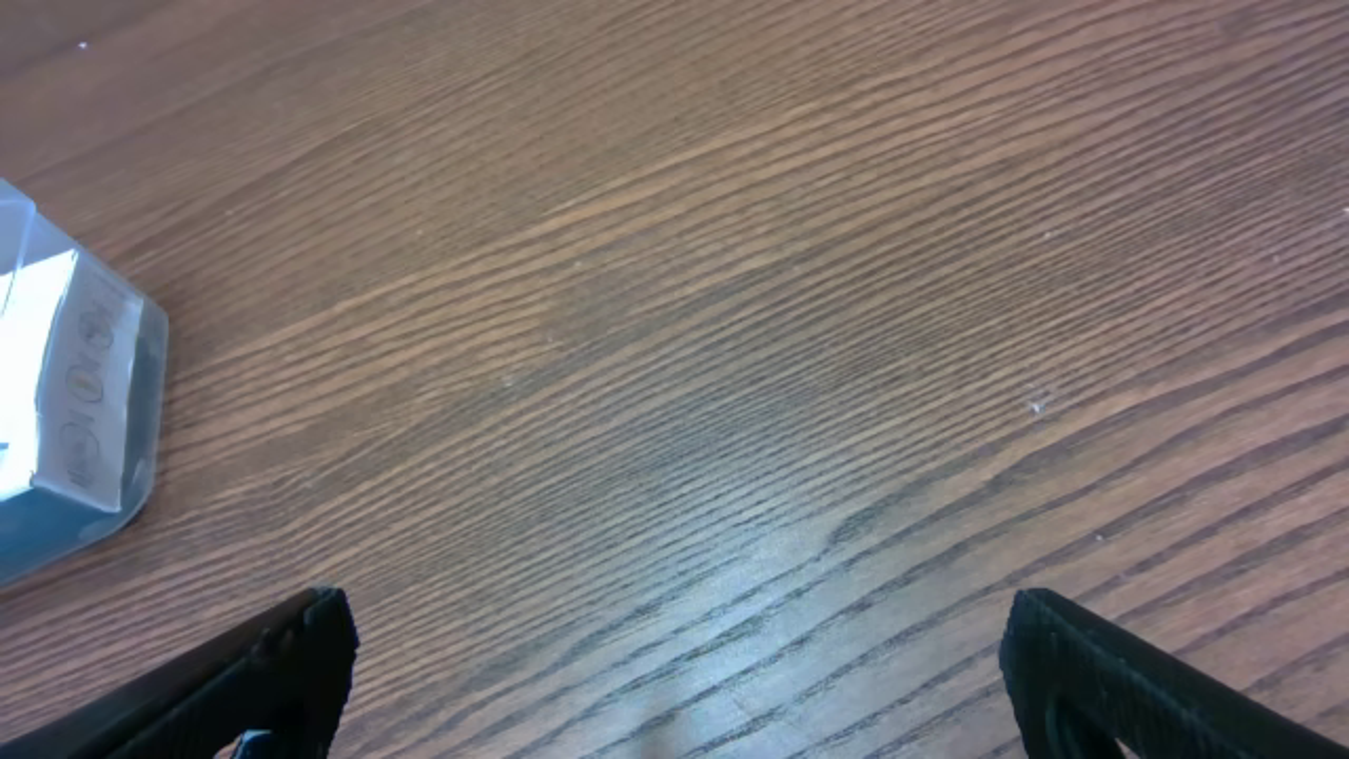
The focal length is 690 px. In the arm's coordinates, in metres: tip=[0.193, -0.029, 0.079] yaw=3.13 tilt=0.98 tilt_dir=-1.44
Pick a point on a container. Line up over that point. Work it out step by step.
Container: pixel (95, 422)
Where the gripper would land: (742, 696)
Offset right in the picture ≈ -0.225 m
Offset up in the picture ≈ 0.087 m
Picture right, in the arm's axes = (cos(yaw), sin(yaw)) = (cos(3.13), sin(3.13)) = (-1.000, 0.012)
Picture up, in the arm's axes = (-sin(yaw), cos(yaw)) = (-0.012, -1.000)
Move = offset right × picture right + offset up × picture up = -0.225 × (-1.000, 0.012) + 0.087 × (-0.012, -1.000) = (0.224, -0.090) m
New position = tip + move = (0.193, -0.029) + (0.224, -0.090) = (0.417, -0.119) m
Distance to move = √(0.224² + (-0.090)²) = 0.241 m
Lined up to begin with (within 0.02 m)? 0.241 ≥ 0.02, so no
